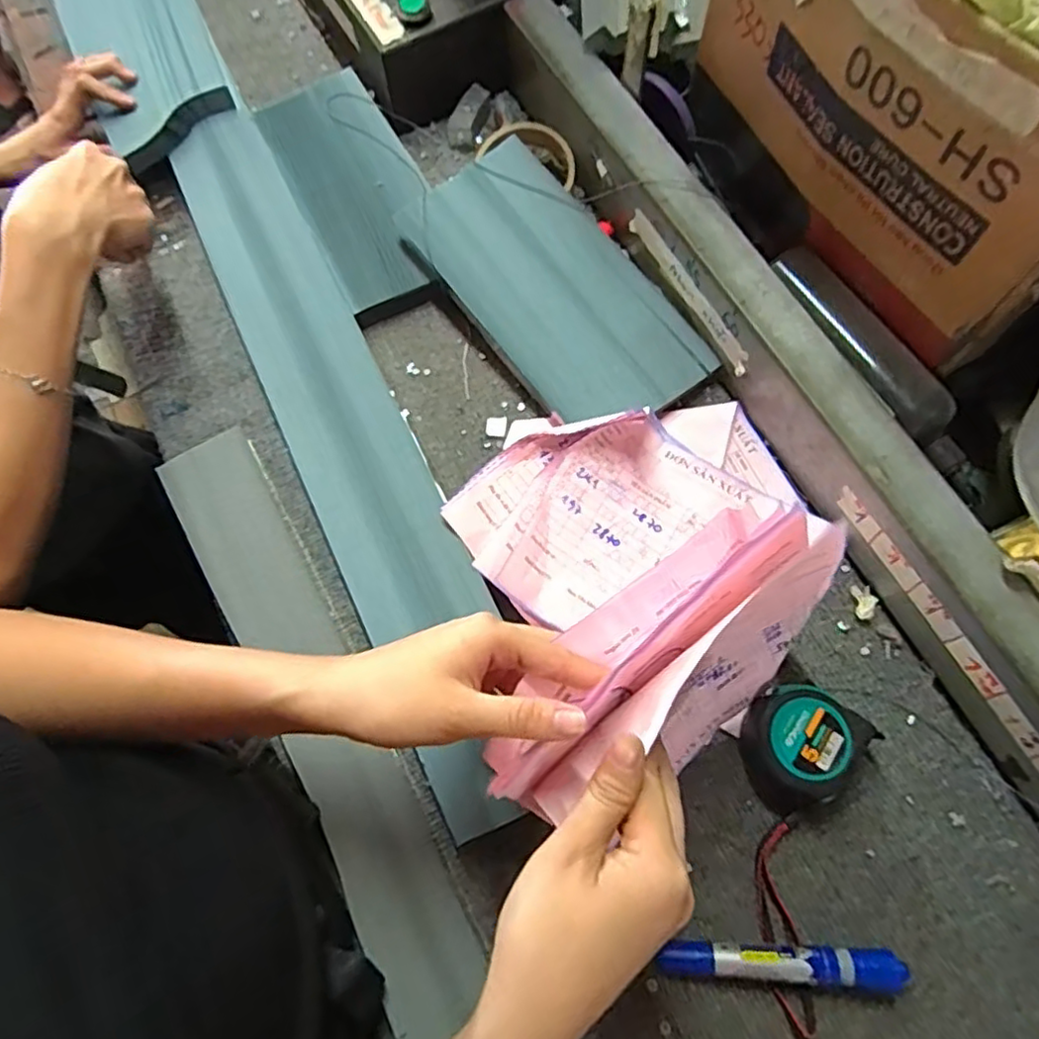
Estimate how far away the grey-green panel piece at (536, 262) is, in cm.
51.4
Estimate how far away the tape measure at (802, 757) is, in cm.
40.3
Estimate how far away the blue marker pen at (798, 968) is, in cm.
37.4
